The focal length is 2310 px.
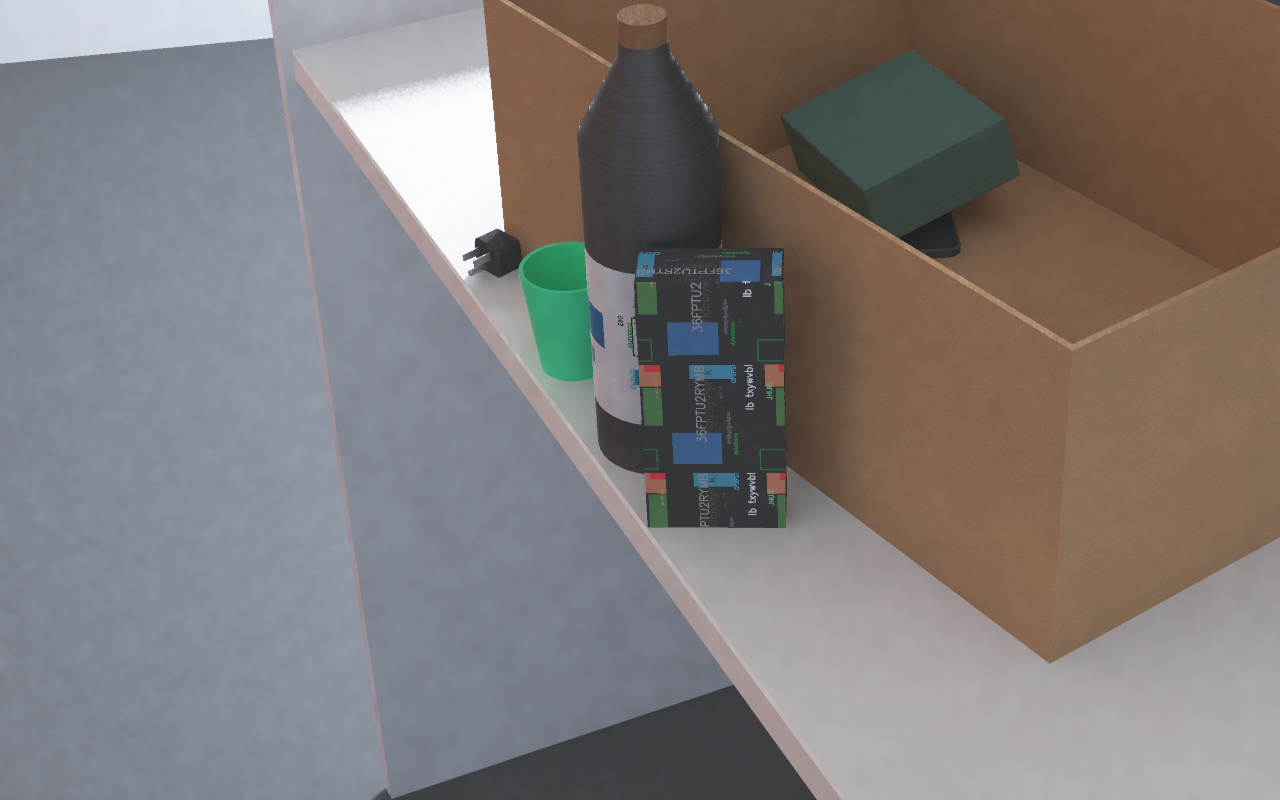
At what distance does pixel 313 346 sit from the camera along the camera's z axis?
11.115 ft

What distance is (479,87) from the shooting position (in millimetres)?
2002

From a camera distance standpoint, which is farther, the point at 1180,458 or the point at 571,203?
the point at 571,203

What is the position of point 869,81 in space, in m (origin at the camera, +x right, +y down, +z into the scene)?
(0.181, -0.251, 1.816)

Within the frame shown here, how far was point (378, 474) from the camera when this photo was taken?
7.756ft

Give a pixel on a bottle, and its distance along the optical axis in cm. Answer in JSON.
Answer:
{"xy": [639, 205], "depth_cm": 140.9}

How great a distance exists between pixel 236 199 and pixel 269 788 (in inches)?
54.81

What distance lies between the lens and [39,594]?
2938 millimetres

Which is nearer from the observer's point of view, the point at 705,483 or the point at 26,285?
the point at 705,483

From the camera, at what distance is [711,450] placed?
143.9cm

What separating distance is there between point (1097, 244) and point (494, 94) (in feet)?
1.525

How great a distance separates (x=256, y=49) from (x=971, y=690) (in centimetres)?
312.8

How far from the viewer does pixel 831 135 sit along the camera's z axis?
177.1 cm

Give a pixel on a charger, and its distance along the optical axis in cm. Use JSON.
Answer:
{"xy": [495, 253], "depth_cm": 172.5}

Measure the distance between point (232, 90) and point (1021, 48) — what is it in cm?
252.8

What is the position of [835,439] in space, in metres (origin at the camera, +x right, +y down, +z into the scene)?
(0.124, 0.025, 1.463)

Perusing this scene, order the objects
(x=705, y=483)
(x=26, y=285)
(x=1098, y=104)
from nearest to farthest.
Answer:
1. (x=705, y=483)
2. (x=1098, y=104)
3. (x=26, y=285)

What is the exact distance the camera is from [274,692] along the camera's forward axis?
2762mm

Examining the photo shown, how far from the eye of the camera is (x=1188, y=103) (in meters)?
1.660
